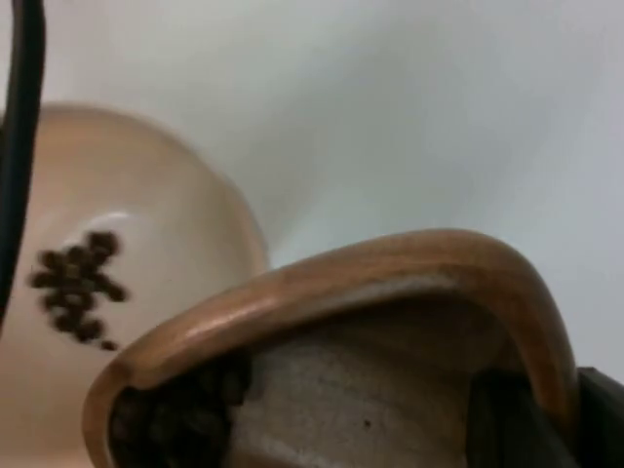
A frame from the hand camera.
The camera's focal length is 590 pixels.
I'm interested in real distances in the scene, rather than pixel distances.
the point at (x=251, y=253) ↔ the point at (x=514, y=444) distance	0.294m.
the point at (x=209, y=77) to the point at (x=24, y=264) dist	0.160m.
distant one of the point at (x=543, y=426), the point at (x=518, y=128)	The point at (x=518, y=128).
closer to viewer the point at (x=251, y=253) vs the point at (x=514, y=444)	The point at (x=514, y=444).
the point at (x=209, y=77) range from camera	0.374m.
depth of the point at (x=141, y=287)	0.369m.
